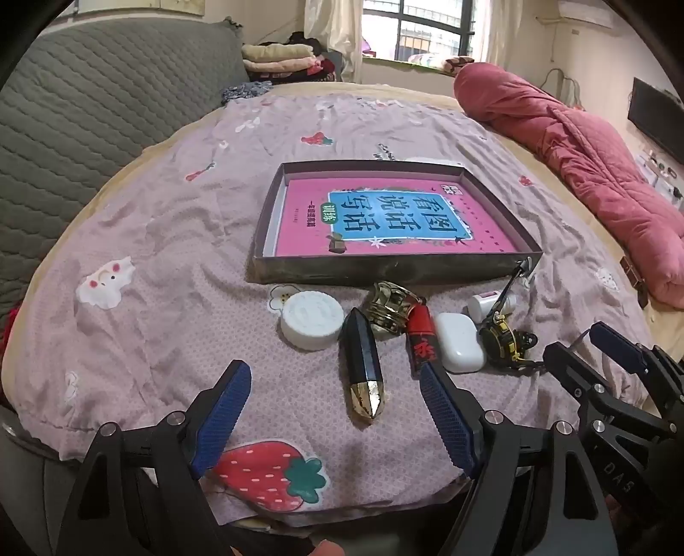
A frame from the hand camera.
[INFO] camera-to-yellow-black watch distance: 17.6 cm.
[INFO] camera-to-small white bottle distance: 21.8 cm.
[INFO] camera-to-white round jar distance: 20.2 cm.
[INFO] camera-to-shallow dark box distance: 22.8 cm.
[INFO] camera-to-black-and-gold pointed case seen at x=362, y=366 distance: 17.9 cm.
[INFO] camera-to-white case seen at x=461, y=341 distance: 19.8 cm.
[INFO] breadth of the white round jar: 4.8 cm.
